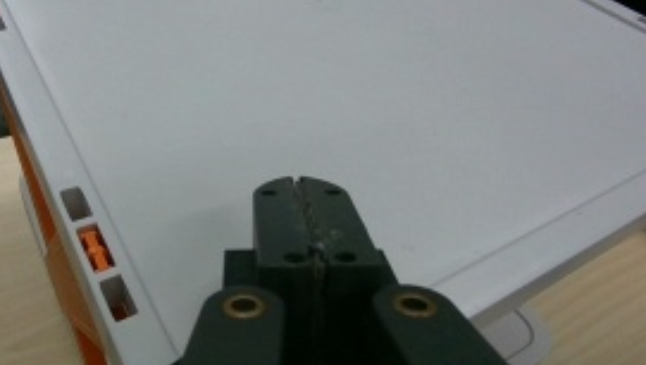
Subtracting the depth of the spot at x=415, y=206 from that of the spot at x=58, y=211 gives -2.8 cm.
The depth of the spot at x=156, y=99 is 13.5 cm.
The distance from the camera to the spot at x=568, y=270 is 10.9 cm.
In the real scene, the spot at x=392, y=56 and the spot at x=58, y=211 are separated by 12.7 cm, point to point.
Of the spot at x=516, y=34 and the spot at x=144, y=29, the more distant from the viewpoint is the spot at x=516, y=34.
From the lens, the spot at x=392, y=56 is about 18.1 cm away.
